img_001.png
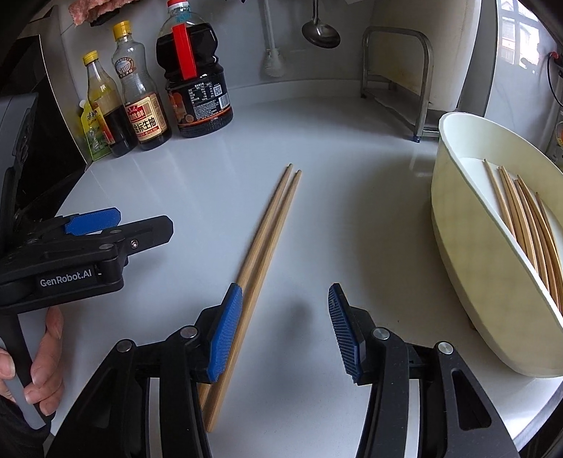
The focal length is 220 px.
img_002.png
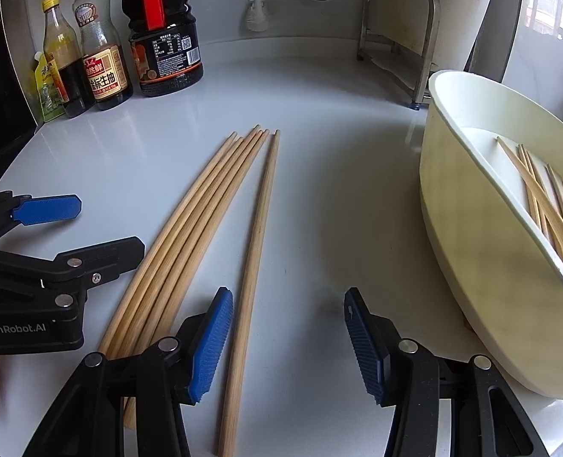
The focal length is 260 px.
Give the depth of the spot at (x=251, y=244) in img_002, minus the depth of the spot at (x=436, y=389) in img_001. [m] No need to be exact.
0.11 m
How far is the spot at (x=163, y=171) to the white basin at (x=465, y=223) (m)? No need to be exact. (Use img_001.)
0.34 m
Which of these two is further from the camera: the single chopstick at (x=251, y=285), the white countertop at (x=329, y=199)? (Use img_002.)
the white countertop
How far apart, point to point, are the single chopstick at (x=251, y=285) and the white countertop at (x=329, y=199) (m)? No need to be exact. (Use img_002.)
0.08 m
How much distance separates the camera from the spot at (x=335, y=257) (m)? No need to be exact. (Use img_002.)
0.15 m
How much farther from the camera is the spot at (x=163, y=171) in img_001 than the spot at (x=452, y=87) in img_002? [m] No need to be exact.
0.12 m
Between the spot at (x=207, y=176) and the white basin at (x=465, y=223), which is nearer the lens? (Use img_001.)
the white basin at (x=465, y=223)
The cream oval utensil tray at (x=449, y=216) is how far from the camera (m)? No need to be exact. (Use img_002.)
0.11 m
